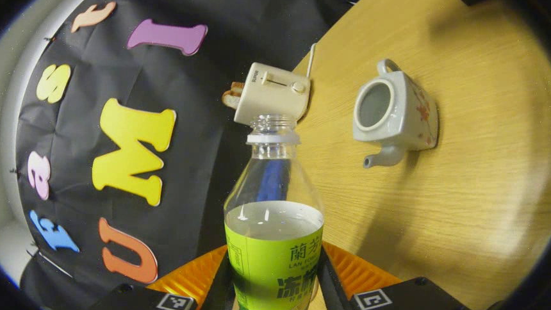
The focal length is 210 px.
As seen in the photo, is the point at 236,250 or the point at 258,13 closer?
the point at 236,250

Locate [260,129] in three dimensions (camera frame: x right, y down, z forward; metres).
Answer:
(-0.008, -0.016, 0.108)

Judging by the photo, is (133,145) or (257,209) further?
(133,145)

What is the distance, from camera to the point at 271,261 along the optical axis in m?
0.090

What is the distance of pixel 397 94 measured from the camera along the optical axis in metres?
0.123

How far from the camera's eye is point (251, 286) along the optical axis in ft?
0.312

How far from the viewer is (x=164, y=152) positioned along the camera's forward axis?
536mm

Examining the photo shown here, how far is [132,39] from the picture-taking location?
0.486 m

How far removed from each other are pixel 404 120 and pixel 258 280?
0.146m

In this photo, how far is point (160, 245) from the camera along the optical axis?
1.744ft

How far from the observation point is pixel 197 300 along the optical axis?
66mm

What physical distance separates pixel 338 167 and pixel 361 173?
0.176ft

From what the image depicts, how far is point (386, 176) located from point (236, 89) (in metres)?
0.415

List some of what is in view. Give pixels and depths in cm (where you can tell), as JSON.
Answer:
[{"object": "white teapot", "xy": [396, 113], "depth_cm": 12.2}, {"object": "water bottle", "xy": [273, 184]}]

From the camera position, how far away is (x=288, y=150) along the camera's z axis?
0.358ft

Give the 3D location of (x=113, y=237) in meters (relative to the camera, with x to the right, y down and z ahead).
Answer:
(-0.583, 0.334, 0.504)

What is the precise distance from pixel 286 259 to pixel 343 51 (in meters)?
0.415

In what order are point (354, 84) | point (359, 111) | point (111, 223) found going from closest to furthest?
point (359, 111), point (354, 84), point (111, 223)
